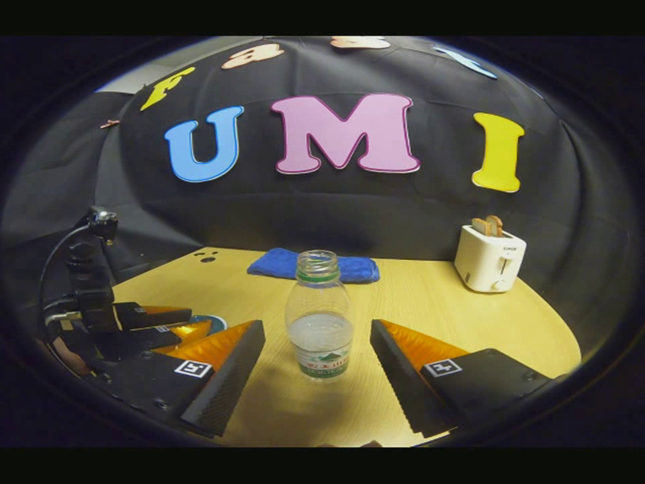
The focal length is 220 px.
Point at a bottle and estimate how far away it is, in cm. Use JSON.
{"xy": [318, 301], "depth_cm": 18.5}
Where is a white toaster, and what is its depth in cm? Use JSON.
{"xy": [488, 259], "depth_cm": 40.6}
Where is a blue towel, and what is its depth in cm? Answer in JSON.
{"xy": [359, 274], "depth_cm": 55.3}
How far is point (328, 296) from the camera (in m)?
0.184
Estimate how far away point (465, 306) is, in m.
0.409
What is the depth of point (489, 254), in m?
0.400
